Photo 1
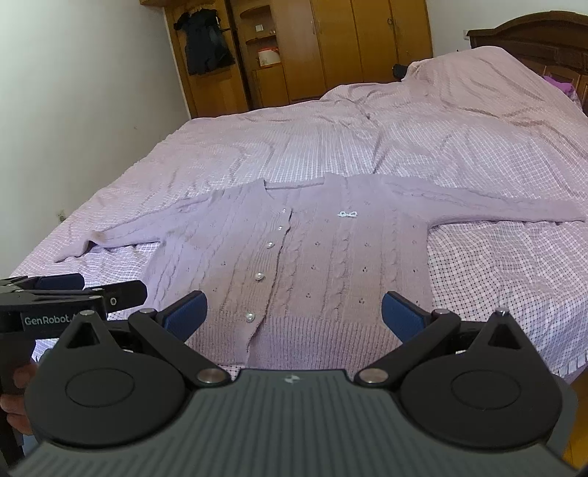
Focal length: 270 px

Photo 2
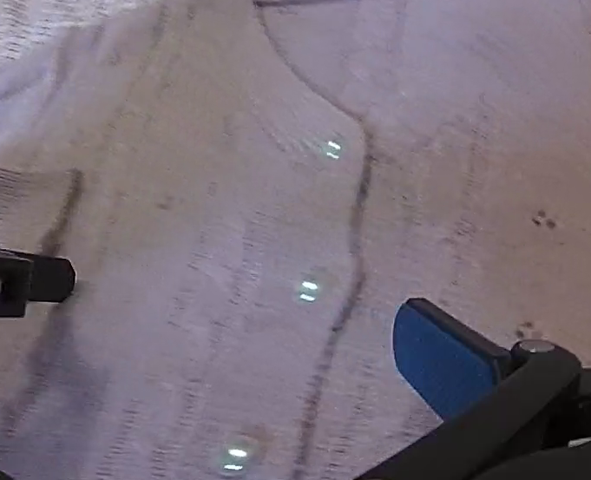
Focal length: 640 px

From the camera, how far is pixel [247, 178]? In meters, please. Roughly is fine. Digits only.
0.3
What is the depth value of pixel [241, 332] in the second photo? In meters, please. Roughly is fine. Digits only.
0.2
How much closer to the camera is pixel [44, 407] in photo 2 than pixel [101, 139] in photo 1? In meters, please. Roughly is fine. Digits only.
1.6
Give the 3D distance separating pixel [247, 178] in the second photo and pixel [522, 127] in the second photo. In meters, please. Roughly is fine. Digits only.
0.1
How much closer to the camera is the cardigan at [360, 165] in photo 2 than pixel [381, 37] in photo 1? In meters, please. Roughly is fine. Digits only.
1.9
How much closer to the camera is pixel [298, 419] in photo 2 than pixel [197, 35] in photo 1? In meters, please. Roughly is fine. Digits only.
2.3
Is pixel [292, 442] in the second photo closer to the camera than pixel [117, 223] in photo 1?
yes
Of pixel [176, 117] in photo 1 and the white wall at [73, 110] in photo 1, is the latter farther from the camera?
no
